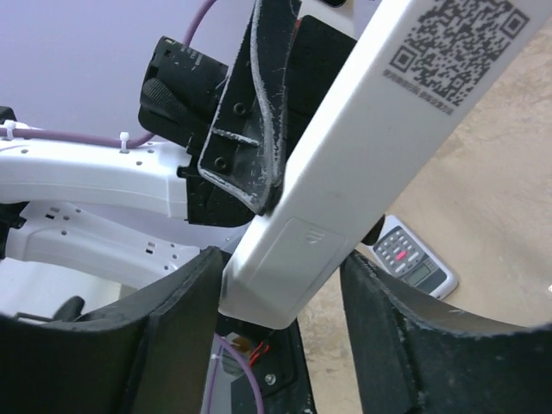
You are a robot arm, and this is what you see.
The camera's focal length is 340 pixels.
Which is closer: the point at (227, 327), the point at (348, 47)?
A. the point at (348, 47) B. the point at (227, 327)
A

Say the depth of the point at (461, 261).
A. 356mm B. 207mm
A

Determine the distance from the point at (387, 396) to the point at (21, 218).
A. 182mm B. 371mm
B

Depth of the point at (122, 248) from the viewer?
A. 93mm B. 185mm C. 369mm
C

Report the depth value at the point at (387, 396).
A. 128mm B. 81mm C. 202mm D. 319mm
B

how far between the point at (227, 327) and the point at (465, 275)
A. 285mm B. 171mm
A

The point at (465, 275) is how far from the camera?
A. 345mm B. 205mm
A

